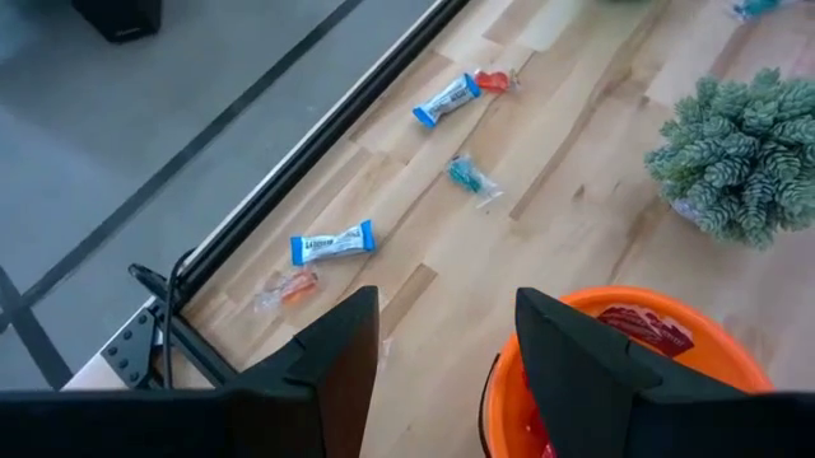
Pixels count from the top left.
**How far ahead of the fingertips is the orange bucket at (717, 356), measured along the gripper's pointing direction? Answer in millimeters.**
About 118 millimeters.

**How far is it from the fingertips to the plant at (731, 167)? Answer in millimeters.**
About 319 millimeters.

**What is the lateral distance, with direction, from the gripper tips to the orange bucket? Answer in millimeters.**
182 millimeters right.

